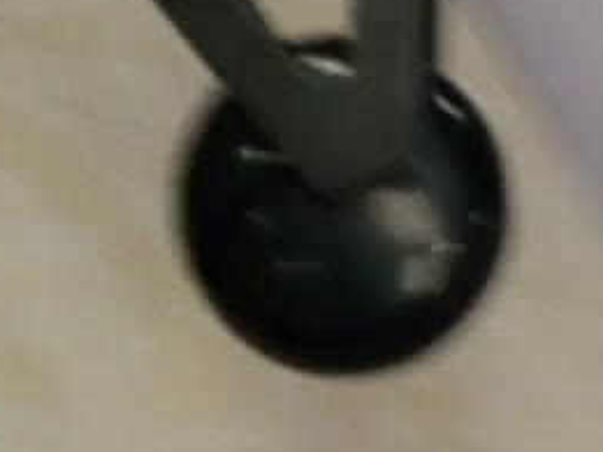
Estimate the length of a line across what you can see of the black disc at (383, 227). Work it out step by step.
Real size ~ 4.5 cm
Edges: (187, 244), (506, 217)
Size in the image = sqrt((506 - 187)**2 + (244 - 217)**2) = 320 px
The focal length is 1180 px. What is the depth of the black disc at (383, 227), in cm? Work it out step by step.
Distance = focal length * real size / size in the image = 1180 * 4.5 / 320 = 16.6 cm
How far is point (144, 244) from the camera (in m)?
0.526
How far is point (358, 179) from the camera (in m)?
0.161
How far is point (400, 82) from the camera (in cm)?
15.9
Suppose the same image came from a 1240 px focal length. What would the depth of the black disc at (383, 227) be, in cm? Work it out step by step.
Distance = focal length * real size / size in the image = 1240 * 4.5 / 320 = 17.4 cm
